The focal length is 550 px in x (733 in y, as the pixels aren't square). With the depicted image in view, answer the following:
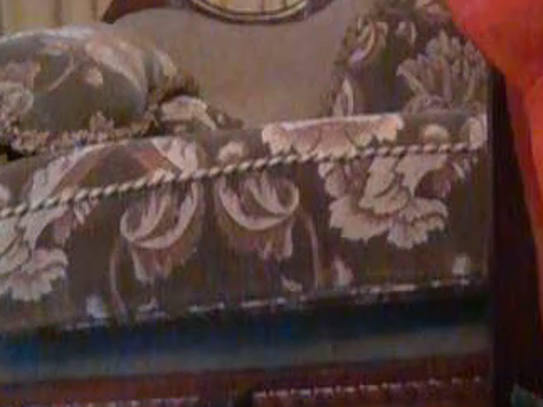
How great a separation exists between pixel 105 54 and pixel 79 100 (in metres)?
0.149

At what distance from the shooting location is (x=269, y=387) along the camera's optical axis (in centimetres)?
96.9

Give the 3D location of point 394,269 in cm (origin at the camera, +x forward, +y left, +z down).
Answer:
(82.6, -19.1, 7.7)

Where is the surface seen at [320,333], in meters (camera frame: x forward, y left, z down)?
(0.952, -0.088, 0.171)

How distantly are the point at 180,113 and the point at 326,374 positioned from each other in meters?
0.760

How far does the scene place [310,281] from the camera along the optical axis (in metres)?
0.847

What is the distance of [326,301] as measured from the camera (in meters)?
0.864

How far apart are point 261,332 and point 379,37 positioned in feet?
2.503

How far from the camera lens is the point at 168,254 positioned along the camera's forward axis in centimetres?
88.7

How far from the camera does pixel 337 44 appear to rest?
67.17 inches

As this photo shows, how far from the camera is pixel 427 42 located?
1408 millimetres

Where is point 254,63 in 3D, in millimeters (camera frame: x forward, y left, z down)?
(1748, 45, -330)

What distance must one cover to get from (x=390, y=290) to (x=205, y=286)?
28.9 cm

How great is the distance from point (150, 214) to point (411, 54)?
0.817 m

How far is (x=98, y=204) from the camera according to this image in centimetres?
91.0

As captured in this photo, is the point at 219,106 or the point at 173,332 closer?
the point at 173,332

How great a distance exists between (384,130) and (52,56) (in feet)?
2.121

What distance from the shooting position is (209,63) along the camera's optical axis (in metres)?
1.768

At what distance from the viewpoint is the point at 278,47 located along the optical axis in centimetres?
175.5

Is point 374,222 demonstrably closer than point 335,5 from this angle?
Yes

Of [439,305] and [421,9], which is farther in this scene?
[421,9]
